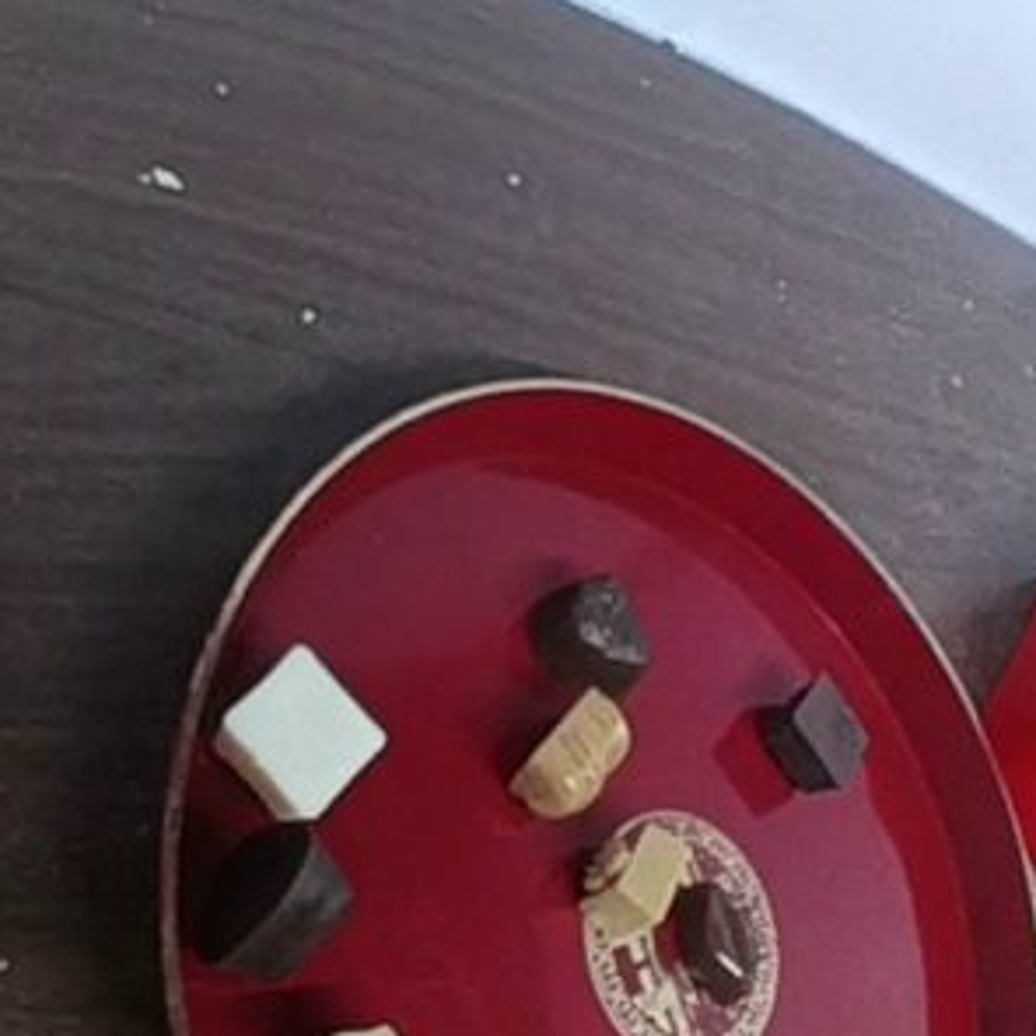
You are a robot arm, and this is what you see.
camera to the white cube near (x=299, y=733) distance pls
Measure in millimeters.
235 mm
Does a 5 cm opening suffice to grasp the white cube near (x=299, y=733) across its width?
Yep
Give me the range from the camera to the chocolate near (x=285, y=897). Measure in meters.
0.204 m
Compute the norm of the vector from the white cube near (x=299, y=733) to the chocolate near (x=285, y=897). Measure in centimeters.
4.0 cm
